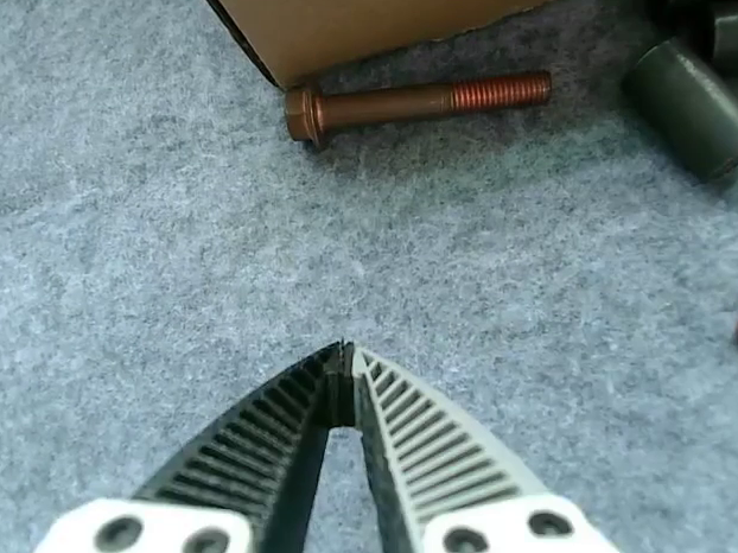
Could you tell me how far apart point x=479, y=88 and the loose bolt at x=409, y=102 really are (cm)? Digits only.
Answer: 1.9
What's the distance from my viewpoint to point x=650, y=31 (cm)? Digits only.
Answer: 14.1
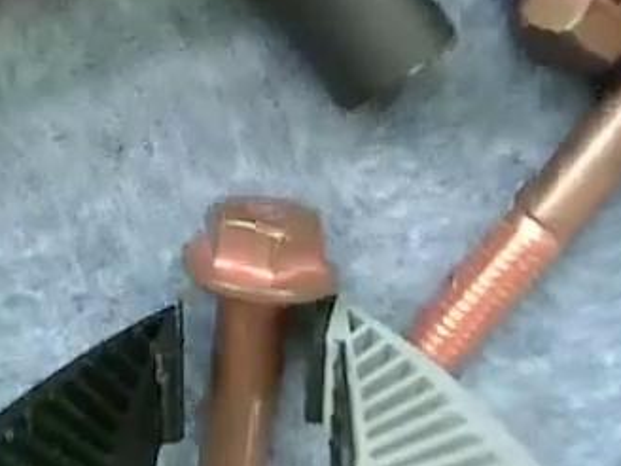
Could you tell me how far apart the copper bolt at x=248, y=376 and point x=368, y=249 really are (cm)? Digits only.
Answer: 2.3
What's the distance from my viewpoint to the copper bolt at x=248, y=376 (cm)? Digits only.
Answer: 11.1
